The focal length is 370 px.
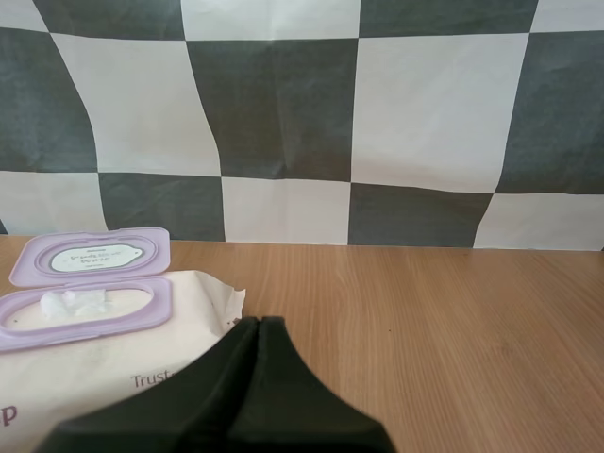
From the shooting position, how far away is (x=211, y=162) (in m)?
0.43

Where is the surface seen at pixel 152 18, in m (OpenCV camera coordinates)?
(-0.137, -0.192, 0.327)

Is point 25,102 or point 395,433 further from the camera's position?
point 25,102

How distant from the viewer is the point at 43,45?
37.7 centimetres

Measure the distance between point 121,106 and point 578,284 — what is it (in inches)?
20.90

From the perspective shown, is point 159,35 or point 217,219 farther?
point 217,219

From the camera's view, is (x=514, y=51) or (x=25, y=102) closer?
(x=514, y=51)

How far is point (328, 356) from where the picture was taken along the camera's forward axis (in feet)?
0.99

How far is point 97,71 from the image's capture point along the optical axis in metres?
0.38

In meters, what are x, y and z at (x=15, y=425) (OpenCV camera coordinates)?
(-0.148, 0.100, 0.187)

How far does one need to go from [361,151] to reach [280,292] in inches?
6.75

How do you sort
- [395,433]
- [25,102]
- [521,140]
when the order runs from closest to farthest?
[395,433] → [521,140] → [25,102]

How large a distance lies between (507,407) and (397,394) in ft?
0.25

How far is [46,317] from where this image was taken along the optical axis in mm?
226

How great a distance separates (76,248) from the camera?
0.30 meters

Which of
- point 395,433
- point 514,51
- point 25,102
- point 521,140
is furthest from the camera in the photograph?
point 25,102

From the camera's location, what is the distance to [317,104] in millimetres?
361

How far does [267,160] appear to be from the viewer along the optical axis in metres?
0.42

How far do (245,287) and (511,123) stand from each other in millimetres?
318

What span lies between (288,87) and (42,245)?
25.6 cm

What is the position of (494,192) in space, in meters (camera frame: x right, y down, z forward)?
(0.211, -0.041, 0.402)

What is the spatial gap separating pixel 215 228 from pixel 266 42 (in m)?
0.23

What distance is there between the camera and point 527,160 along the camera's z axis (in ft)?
1.24
